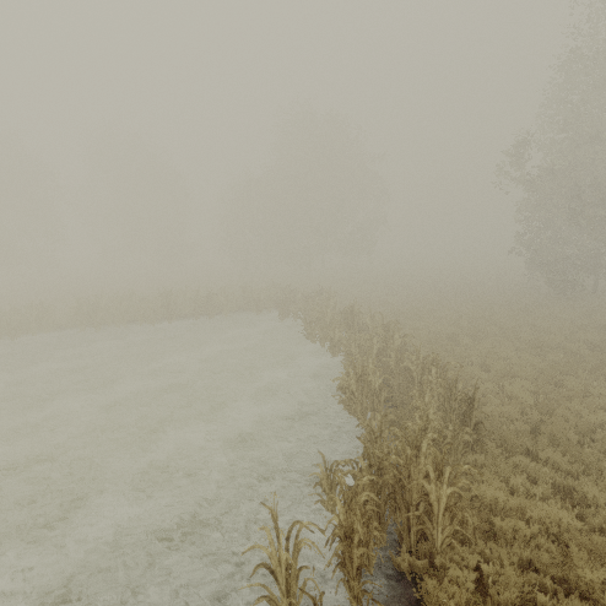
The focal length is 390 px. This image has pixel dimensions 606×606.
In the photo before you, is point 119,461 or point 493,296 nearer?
point 119,461

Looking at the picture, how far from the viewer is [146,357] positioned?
60.3 feet

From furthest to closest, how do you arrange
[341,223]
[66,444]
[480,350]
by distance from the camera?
[341,223] > [480,350] > [66,444]

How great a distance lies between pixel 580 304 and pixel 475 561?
24.5 m

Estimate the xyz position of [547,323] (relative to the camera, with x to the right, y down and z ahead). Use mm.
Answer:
(12320, 963, 20339)

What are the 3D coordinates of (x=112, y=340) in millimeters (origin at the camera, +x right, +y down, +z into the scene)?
(-10272, 1962, 20817)

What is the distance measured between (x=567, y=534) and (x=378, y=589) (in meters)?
3.27

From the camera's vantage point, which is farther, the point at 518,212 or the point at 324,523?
the point at 518,212

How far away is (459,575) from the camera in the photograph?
6.06 metres

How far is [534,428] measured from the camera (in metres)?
10.8

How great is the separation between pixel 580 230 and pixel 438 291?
32.2ft

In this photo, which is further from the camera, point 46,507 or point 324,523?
point 46,507

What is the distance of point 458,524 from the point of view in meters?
6.89

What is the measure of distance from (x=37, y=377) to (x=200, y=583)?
13309 mm

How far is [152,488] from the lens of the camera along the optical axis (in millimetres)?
9270

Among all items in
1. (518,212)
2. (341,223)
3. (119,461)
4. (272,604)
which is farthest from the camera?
(341,223)

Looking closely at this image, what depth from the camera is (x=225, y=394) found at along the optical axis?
1446 centimetres

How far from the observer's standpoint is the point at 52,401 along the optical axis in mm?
13953
